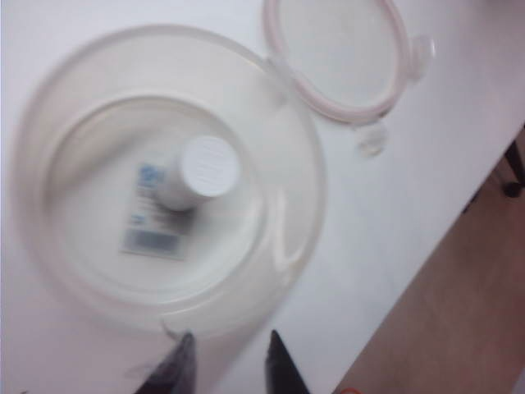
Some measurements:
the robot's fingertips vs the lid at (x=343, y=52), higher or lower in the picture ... Lower.
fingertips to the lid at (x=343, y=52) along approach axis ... 290 mm.
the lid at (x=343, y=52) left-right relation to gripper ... Right.
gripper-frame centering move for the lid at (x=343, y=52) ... Right by 72 mm, up by 31 mm.
